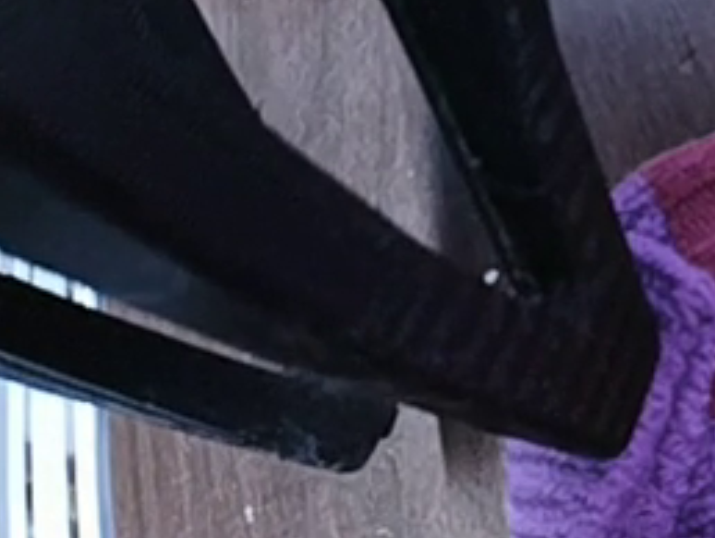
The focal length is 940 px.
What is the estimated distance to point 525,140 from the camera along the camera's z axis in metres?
0.078

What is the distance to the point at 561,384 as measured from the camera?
0.257 feet

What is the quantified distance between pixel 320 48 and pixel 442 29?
98 millimetres

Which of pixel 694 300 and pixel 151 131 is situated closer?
pixel 151 131

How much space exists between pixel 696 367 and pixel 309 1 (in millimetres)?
117

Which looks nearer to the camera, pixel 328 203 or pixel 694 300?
pixel 328 203

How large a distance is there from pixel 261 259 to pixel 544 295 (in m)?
0.038

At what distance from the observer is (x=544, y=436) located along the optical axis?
7.9cm

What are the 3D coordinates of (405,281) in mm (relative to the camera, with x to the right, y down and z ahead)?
(3, 1, 65)

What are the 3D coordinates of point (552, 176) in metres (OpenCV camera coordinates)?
(0.017, -0.008, 0.079)

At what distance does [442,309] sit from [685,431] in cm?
3.7

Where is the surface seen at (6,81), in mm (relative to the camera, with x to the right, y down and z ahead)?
(-17, -8, 43)

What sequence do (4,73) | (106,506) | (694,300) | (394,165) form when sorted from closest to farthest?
(4,73), (694,300), (394,165), (106,506)

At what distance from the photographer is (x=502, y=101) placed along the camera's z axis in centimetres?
7.8

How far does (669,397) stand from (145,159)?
0.062 metres

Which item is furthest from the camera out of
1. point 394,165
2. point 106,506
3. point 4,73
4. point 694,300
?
point 106,506

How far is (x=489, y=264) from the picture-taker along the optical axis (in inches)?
5.00

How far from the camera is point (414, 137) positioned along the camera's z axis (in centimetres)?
14.5

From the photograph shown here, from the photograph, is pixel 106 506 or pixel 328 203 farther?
pixel 106 506

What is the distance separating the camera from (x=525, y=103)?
0.253 ft

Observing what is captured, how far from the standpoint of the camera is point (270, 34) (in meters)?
0.190

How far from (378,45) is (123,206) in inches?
4.56

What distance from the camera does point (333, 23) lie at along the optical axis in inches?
6.71
